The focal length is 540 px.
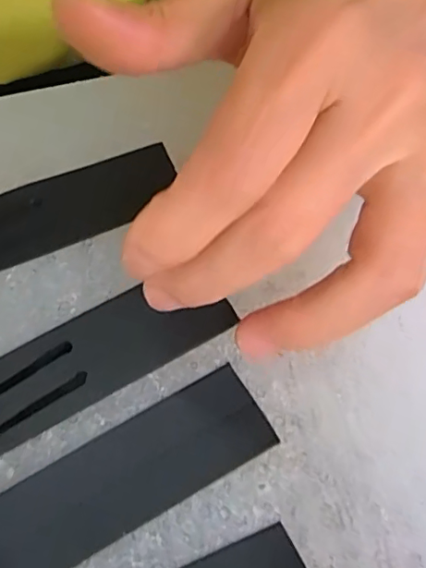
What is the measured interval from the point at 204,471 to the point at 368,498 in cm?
4.6

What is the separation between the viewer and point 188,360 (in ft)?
0.56

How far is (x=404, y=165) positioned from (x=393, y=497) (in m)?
0.09

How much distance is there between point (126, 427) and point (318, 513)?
0.06m

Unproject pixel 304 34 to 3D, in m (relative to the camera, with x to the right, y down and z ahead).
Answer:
(0.020, -0.056, 0.121)

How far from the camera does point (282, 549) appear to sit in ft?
0.52

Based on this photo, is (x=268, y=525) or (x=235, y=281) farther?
(x=268, y=525)

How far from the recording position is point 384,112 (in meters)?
0.13

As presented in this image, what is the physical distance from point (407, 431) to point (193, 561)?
7.1 cm

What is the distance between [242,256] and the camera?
0.13 m

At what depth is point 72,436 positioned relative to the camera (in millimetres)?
162

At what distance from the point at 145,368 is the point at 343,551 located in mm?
73

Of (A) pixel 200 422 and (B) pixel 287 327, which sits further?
(A) pixel 200 422

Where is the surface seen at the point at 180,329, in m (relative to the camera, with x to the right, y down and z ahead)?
(-0.011, 0.014, 0.170)

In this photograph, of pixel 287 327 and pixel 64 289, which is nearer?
pixel 287 327

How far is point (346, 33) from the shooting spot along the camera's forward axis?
12.1 centimetres

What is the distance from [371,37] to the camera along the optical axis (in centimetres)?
12.2

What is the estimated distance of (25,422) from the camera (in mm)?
161

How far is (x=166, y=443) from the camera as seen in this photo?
16.2 cm

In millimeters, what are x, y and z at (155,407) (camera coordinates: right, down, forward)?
(-18, 37, 165)

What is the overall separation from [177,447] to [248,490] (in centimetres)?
2.3
